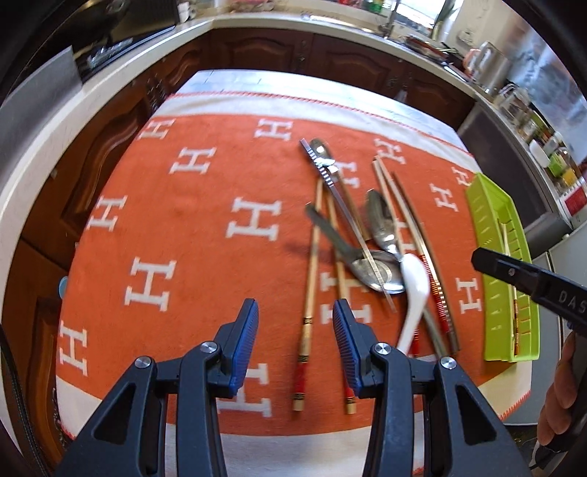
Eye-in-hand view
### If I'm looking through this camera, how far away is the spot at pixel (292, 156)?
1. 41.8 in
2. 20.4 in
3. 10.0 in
3

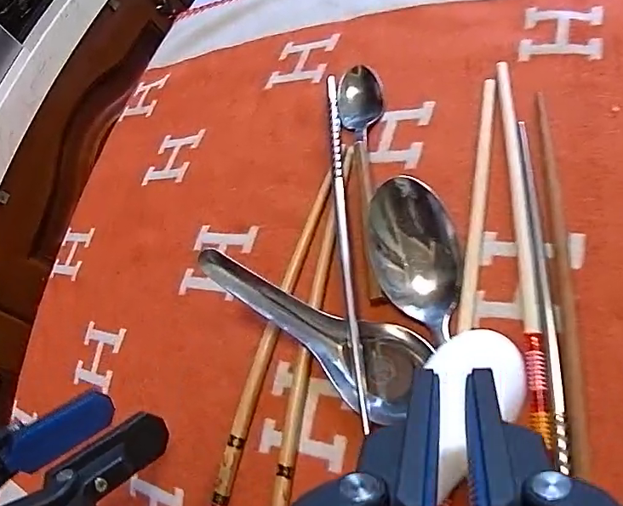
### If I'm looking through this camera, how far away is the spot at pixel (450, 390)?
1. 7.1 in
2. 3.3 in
1

